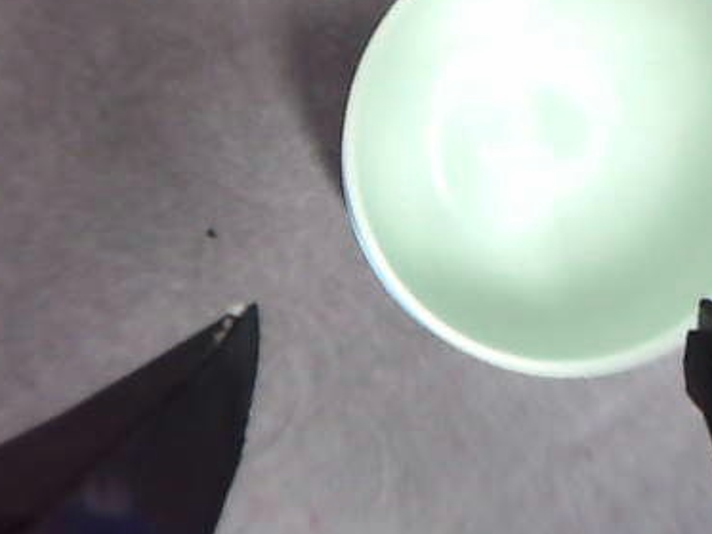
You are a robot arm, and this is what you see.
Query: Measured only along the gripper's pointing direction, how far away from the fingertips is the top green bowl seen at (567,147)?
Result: About 8.3 in, forward only.
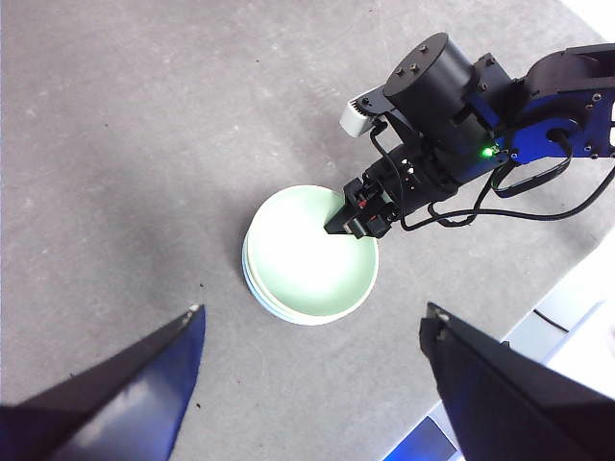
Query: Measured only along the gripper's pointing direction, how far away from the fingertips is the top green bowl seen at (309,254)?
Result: About 12.9 in, forward only.
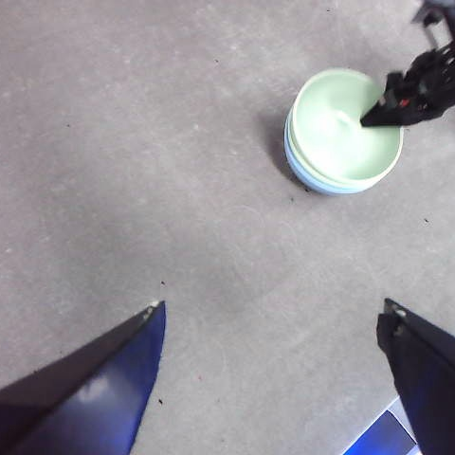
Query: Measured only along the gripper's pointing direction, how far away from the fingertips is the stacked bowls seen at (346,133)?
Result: About 17.3 in, forward only.
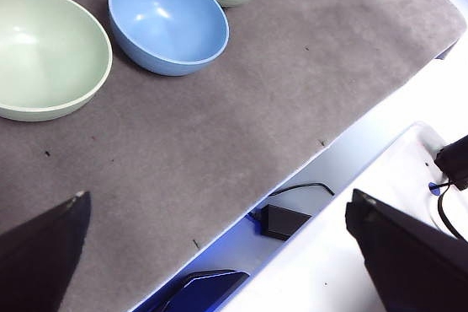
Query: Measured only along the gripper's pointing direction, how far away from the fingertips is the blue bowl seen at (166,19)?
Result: About 14.9 in, forward only.
